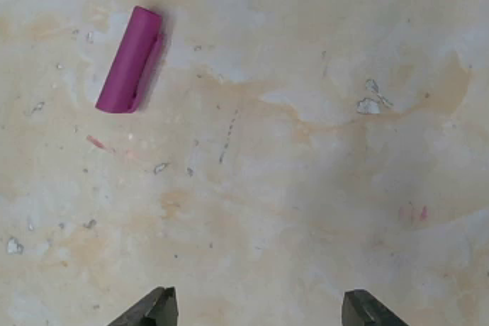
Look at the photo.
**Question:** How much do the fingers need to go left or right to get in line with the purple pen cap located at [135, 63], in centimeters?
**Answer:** left by 4.8 cm

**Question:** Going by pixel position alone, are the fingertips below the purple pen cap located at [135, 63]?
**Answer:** yes

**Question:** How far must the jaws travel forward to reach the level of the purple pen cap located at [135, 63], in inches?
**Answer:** 3.9 in

